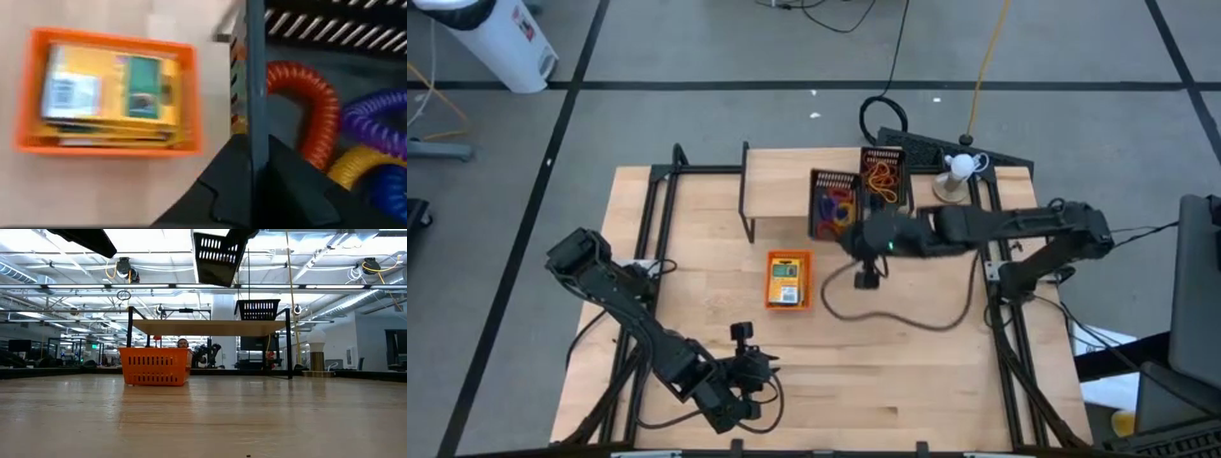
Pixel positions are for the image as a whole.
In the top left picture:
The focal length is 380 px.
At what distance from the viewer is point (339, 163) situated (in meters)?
0.170

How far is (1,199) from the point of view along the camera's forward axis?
32.3 centimetres

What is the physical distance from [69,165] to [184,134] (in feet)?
0.355

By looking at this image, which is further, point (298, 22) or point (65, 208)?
point (65, 208)

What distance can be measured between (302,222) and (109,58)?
311mm

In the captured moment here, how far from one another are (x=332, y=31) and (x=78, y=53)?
0.242 m

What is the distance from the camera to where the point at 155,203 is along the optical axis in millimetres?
363

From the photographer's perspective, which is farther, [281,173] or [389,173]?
[389,173]

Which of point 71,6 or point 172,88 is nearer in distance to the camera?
point 172,88

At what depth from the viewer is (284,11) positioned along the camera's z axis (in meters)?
0.158

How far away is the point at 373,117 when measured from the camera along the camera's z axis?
0.589 ft

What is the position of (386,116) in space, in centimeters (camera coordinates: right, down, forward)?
(9.3, 0.1, 18.6)

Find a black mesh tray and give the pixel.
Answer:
[249,95]

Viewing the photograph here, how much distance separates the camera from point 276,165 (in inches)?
3.30

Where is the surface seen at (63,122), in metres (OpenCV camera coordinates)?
(-0.118, 0.007, 0.321)

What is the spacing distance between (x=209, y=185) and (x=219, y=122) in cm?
34.2

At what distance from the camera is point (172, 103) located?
35.4cm

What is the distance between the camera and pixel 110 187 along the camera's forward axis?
0.355 metres
